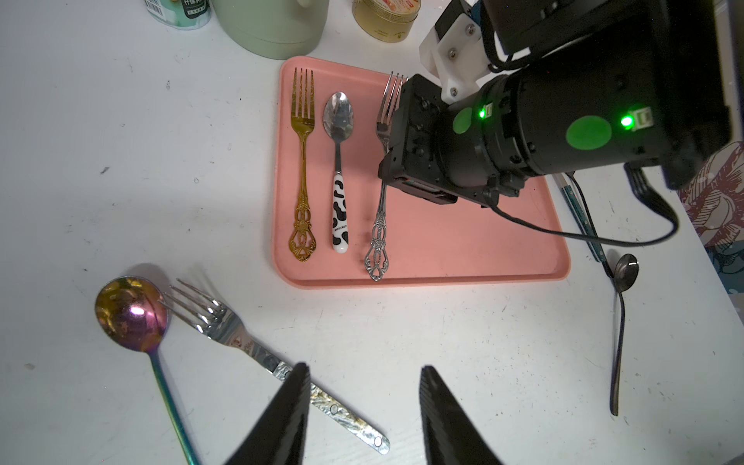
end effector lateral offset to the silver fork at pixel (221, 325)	0.122 metres to the left
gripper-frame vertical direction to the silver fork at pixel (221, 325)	down
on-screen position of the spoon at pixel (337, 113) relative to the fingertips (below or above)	above
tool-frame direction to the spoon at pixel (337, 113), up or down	up
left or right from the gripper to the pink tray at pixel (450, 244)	right
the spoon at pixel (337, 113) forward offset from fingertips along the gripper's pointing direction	0.267 metres
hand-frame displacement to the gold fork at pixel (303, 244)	0.063 metres to the left, 0.042 metres down, 0.159 metres forward
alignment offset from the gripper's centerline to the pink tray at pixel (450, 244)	0.100 metres to the right, 0.070 metres down
